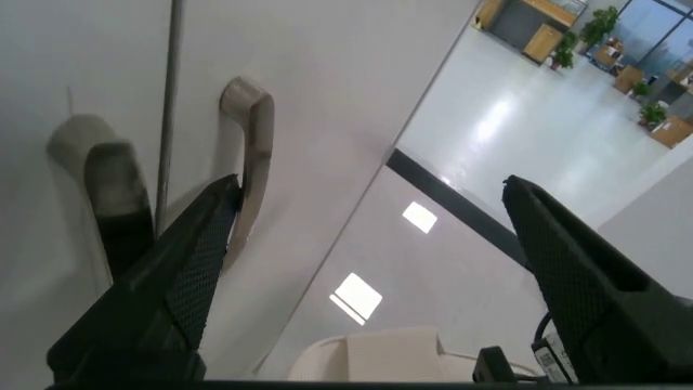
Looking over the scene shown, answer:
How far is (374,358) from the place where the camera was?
25.9cm

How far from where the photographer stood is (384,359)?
0.847 ft

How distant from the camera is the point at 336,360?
0.27 m

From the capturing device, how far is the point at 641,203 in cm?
116.9

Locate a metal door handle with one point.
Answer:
[251,135]
